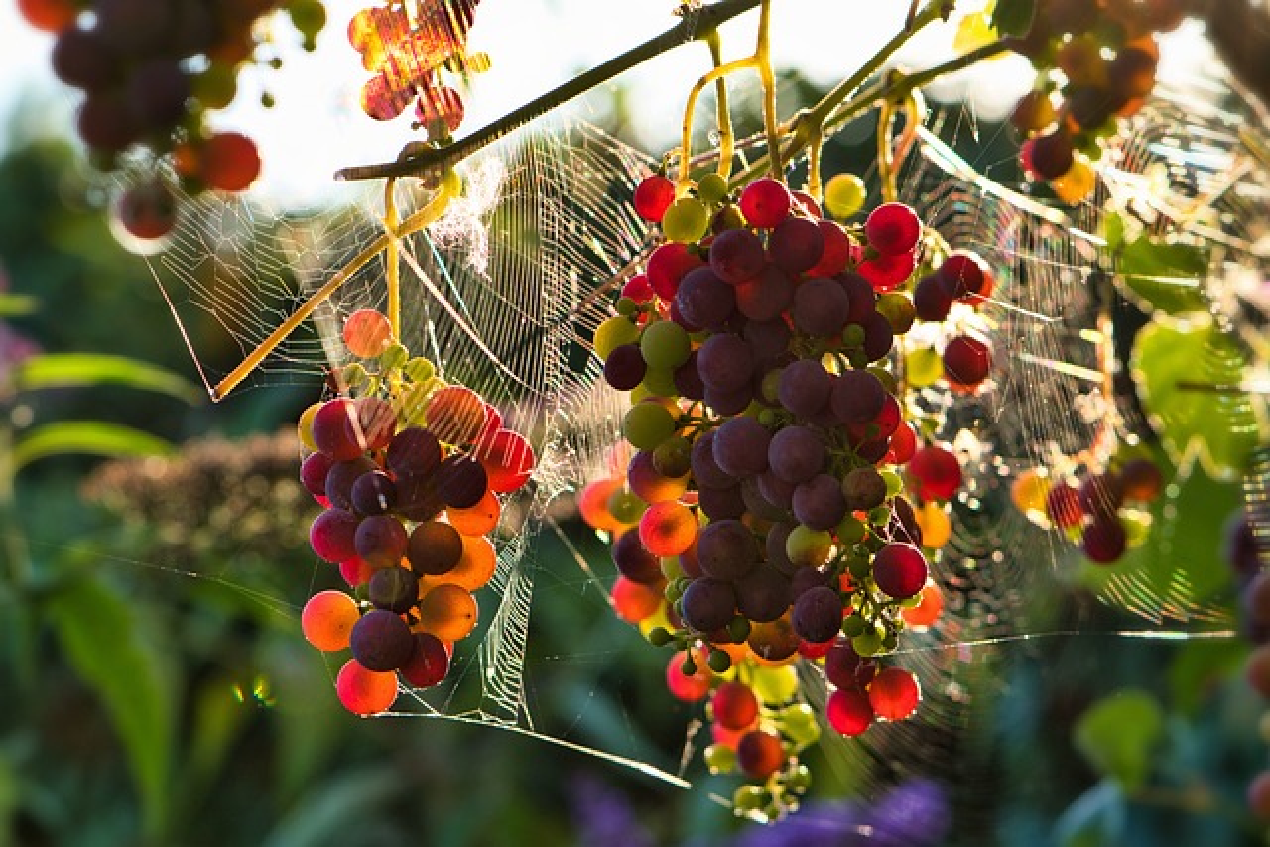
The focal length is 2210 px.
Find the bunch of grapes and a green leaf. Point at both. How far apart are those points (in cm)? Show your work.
Bunch of grapes: at (770, 461), depth ≈ 52.2 cm
Green leaf: at (122, 683), depth ≈ 108.8 cm
Offset across the image ≈ 30.9 cm
Depth offset = 108.8 - 52.2 = 56.6 cm
Straight-line distance = √(offset across the image² + depth offset²) = √(30.9² + 56.6²) = 64.5 cm
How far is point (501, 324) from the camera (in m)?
0.576
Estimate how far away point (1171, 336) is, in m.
0.728
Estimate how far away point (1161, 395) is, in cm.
72.4
